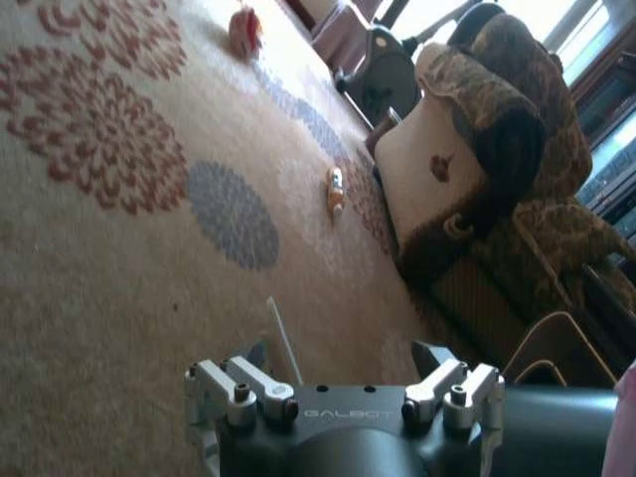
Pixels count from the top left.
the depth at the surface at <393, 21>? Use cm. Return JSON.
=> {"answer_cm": 341.8}
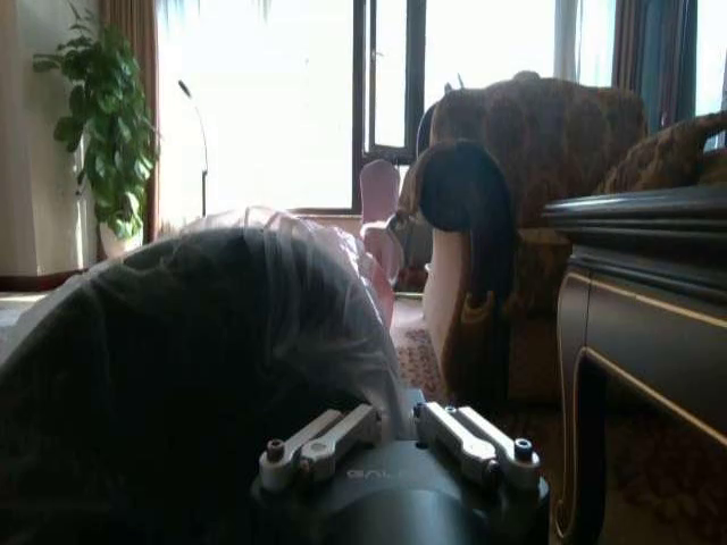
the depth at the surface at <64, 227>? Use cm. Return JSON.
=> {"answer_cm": 315.8}
